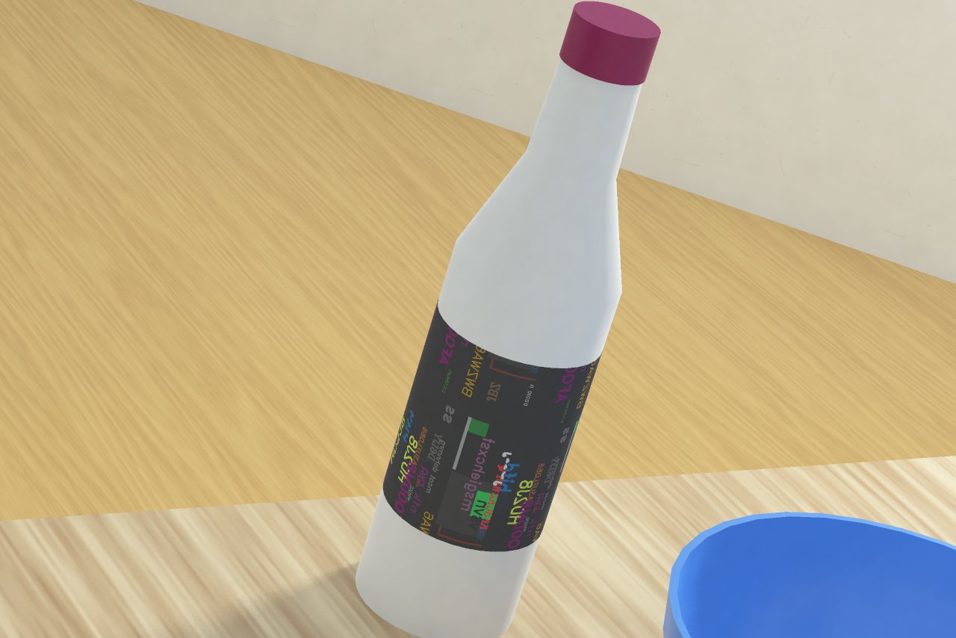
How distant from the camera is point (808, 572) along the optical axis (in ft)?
3.02

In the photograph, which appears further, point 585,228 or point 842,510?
point 842,510

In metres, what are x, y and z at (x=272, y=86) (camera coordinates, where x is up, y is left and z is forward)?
(0.362, 0.320, 3.934)

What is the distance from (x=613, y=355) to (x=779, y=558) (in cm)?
248.1

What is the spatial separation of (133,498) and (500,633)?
185.2 centimetres

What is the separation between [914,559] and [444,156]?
9.746 feet

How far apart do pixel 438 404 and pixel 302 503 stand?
0.371ft

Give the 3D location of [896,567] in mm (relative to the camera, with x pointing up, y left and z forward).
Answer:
(-91, -154, 927)

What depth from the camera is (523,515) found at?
34.96 inches

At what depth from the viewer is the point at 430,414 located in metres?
0.88

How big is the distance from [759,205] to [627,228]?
0.30 m

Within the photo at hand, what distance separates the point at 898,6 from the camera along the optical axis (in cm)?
384.6

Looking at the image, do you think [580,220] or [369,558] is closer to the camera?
[580,220]

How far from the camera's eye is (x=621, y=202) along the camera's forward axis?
3.90 meters

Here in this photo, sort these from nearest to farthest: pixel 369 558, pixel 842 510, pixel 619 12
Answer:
pixel 619 12 < pixel 369 558 < pixel 842 510

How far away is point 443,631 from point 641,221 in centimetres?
297.7

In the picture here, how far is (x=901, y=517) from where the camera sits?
1095 millimetres

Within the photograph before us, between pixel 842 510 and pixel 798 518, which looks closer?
pixel 798 518

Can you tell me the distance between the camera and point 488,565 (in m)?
0.89

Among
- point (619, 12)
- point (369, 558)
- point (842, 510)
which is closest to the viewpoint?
point (619, 12)

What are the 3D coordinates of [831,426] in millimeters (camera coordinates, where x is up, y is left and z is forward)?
(-144, -473, 3384)

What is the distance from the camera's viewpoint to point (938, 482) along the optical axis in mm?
1136

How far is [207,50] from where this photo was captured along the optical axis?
399.5 cm
